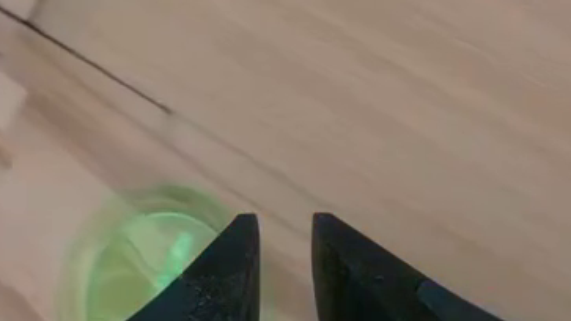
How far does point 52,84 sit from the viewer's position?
40.5 centimetres

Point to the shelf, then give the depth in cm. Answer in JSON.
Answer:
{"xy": [372, 46], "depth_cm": 18.2}

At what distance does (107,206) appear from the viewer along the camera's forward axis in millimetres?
366

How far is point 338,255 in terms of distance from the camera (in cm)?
8.5

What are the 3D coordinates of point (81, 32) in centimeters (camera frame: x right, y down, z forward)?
(-9.2, -5.8, 22.0)

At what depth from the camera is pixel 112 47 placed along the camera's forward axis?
0.699 feet

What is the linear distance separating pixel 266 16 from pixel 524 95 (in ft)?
0.310

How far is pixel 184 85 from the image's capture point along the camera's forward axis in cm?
19.9

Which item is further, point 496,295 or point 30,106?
point 30,106

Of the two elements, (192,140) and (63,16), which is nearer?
(63,16)

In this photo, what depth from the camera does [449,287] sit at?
0.160 metres

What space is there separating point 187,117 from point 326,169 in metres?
0.059

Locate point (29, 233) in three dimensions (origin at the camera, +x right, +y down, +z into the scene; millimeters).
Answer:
(-199, 57, 381)

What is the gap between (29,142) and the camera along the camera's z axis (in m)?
0.400

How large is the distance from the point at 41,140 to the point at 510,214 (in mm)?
357

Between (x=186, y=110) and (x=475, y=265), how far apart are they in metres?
0.115

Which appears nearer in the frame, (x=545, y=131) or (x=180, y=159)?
(x=545, y=131)

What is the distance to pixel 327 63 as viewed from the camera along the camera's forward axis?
186mm
